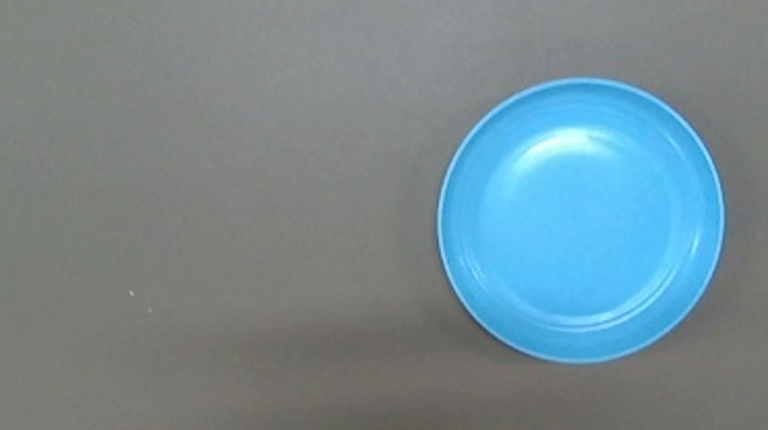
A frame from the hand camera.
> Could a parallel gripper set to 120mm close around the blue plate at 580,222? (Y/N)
N.
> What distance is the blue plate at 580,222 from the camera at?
0.569m.
